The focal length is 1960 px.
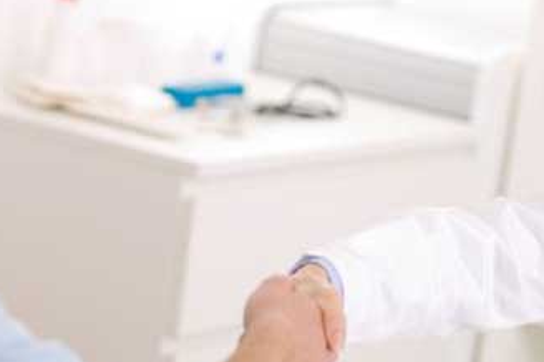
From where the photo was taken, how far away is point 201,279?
121 inches

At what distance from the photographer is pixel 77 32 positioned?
3.38 metres

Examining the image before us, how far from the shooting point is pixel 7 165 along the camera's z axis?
3216 millimetres

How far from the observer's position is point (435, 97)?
373 centimetres

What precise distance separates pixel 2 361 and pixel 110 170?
6.41 feet

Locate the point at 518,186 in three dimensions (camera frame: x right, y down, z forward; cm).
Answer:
(44, 1, 346)

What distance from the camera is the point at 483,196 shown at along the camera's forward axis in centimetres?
365

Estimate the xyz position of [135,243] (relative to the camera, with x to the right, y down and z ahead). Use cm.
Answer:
(-21, 10, 309)

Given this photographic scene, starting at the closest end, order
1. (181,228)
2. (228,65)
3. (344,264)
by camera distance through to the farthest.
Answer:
1. (344,264)
2. (181,228)
3. (228,65)

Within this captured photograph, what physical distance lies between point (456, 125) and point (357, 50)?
28 centimetres

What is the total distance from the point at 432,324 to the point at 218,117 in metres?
1.21

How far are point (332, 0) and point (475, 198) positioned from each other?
0.69 meters

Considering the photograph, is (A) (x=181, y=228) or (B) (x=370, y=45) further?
(B) (x=370, y=45)

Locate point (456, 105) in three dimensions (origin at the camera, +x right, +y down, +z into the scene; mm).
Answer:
(348, -142, 3691)

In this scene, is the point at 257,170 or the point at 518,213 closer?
the point at 518,213

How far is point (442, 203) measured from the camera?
3651 millimetres

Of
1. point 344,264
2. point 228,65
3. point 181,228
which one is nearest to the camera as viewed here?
point 344,264

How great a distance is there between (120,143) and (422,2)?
135cm

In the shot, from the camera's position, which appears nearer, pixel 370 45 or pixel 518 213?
pixel 518 213

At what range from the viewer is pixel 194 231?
119 inches

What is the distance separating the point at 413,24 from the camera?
4029 mm

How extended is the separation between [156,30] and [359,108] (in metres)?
0.43

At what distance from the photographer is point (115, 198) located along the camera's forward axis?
122 inches
